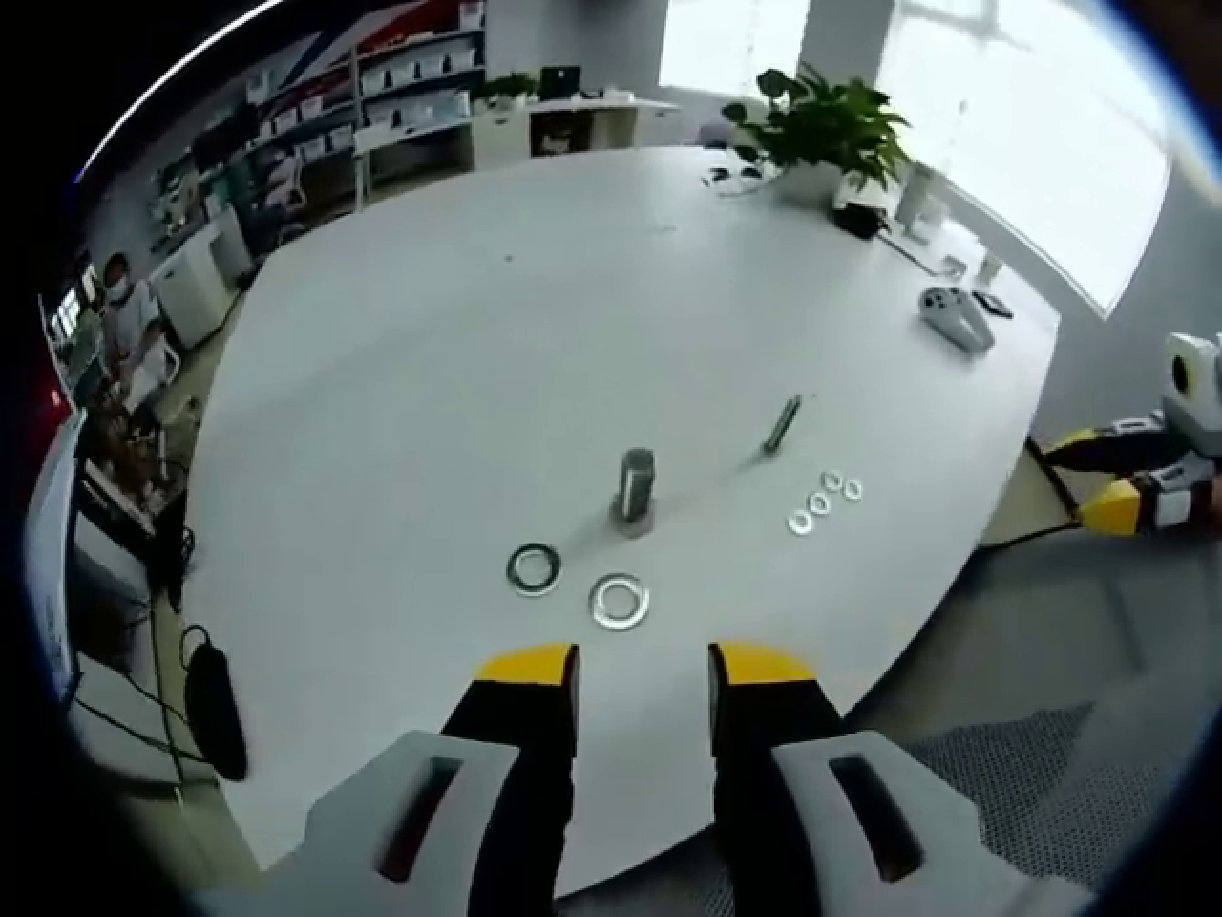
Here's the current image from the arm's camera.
the stud seen at (634, 490) distance to camera (cm): 22.8
depth reading for the table seen at (422, 344) (cm): 36.3
estimated depth of the washer seen at (621, 602) (cm): 24.0
